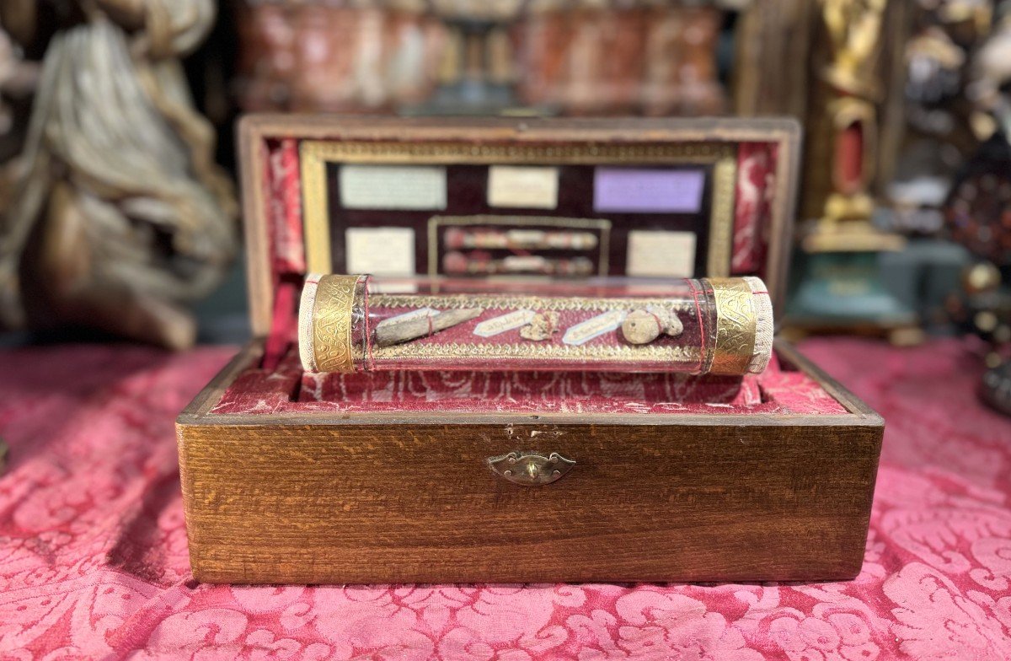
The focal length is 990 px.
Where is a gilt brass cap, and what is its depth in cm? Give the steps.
Pixel: (328, 323)
Edge pixels: (324, 371), (329, 276)
Size in pixels = √((329 - 324)² + (371 - 276)²) = 95 px
Real size ≈ 4.0 cm
Depth = focal length × real size / size in pixels = 990 × 4.0 / 95 = 41.7 cm
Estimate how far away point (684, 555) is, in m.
0.417
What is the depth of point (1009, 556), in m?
0.447
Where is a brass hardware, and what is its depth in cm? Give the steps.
Pixel: (531, 468)
Edge pixels: (489, 465), (571, 468)
Size in pixels = √((571 - 489)² + (468 - 465)²) = 82 px
Real size ≈ 3.3 cm
Depth = focal length × real size / size in pixels = 990 × 3.3 / 82 = 39.8 cm
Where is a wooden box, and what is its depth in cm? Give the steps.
Pixel: (446, 429)
Edge pixels: (213, 384), (880, 419)
Size in pixels = √((880 - 213)² + (419 - 384)²) = 668 px
Real size ≈ 27.8 cm
Depth = focal length × real size / size in pixels = 990 × 27.8 / 668 = 41.2 cm
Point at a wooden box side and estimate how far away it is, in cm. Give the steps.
Pixel: (511, 525)
Edge pixels: (183, 495), (870, 495)
Size in pixels = 870 - 183 = 687 px
Real size ≈ 28.1 cm
Depth = focal length × real size / size in pixels = 990 × 28.1 / 687 = 40.5 cm
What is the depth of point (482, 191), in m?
0.515
